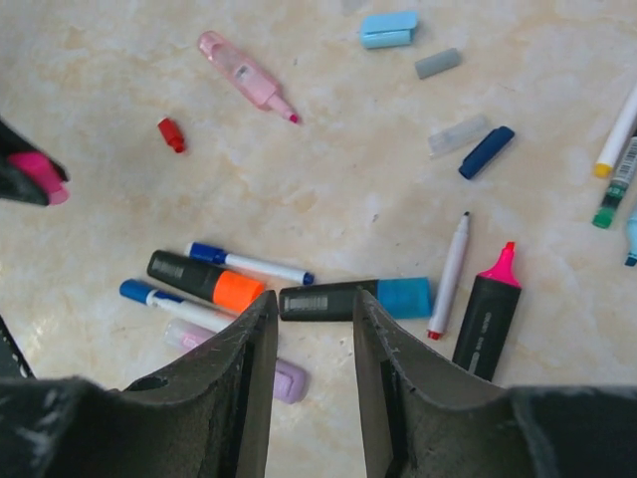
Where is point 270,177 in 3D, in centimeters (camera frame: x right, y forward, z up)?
(-3.9, 34.8, 4.9)

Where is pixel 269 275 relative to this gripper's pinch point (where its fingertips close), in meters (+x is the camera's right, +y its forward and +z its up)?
(-0.036, 0.173, -0.006)

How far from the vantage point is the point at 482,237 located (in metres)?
0.28

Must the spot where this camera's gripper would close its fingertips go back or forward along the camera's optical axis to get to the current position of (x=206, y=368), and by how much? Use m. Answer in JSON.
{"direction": "back", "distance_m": 0.067}

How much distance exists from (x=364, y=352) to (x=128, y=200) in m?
0.34

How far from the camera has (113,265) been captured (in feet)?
1.26

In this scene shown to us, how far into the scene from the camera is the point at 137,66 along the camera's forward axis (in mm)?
431

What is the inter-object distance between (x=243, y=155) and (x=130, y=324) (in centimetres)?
17.0

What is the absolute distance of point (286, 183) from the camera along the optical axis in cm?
34.2

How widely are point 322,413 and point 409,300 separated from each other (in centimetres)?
9.9

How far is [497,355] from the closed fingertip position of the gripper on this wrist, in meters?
0.16

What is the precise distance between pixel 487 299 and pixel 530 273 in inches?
1.42

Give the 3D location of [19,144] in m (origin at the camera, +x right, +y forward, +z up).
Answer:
(-0.183, 0.265, 0.058)

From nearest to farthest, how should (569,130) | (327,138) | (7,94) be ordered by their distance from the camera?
(569,130) → (327,138) → (7,94)

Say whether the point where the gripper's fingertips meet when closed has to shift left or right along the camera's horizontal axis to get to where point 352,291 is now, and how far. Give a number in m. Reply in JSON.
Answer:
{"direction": "right", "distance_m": 0.024}

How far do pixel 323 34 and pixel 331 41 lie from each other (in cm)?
1.1

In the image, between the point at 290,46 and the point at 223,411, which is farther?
the point at 290,46

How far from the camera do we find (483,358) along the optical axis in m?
0.25

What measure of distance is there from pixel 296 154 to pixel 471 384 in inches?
11.43

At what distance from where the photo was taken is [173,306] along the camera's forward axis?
1.097ft

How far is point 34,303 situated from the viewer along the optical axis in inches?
16.00

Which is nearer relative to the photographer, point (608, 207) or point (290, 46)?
point (608, 207)

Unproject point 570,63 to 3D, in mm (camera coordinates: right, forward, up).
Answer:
(171, 287, 119)

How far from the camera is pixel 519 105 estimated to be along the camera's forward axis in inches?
11.51

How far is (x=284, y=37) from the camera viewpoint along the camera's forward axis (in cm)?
37.6

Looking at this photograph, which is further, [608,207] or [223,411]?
[608,207]

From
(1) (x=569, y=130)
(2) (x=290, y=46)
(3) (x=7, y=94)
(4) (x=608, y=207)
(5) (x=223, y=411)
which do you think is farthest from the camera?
(3) (x=7, y=94)
